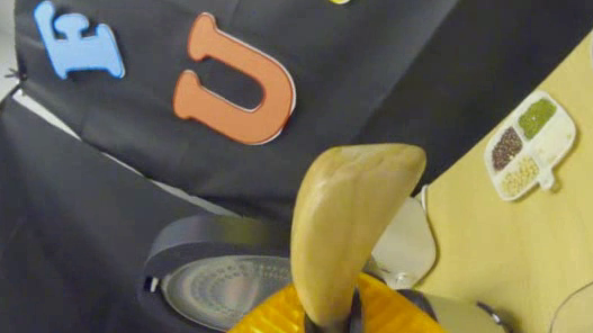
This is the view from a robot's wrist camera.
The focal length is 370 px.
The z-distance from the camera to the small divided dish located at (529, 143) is 18.4in.
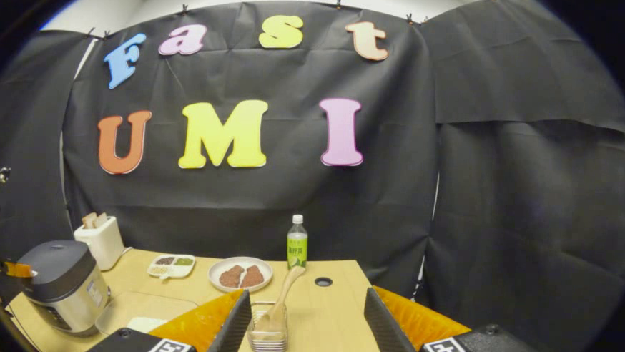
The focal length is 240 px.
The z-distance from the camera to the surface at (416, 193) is 37.0in.
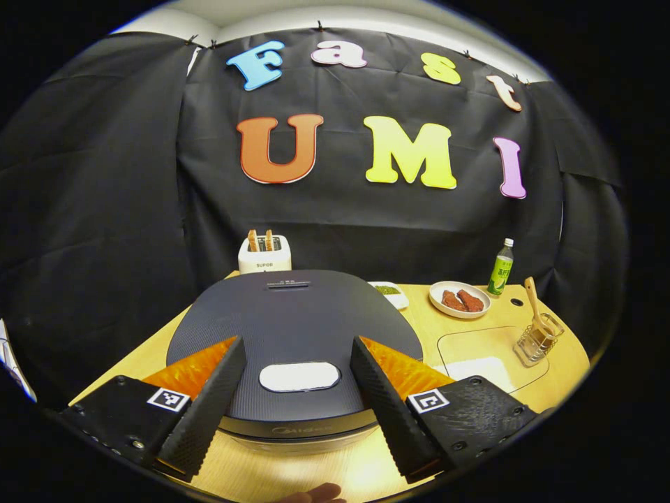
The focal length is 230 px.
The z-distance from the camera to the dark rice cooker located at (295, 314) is 7.8in.
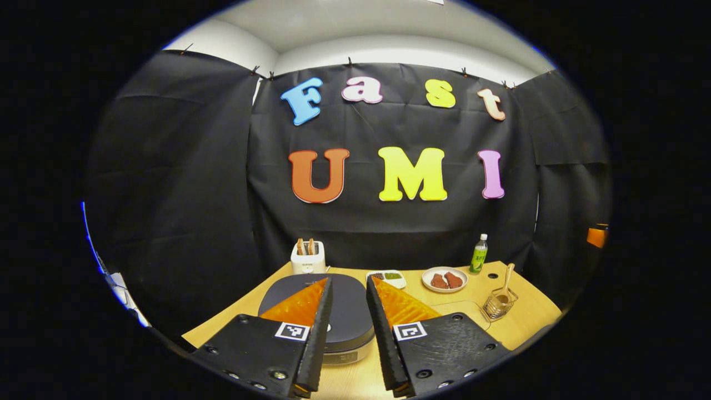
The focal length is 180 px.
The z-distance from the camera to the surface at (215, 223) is 25.6in.
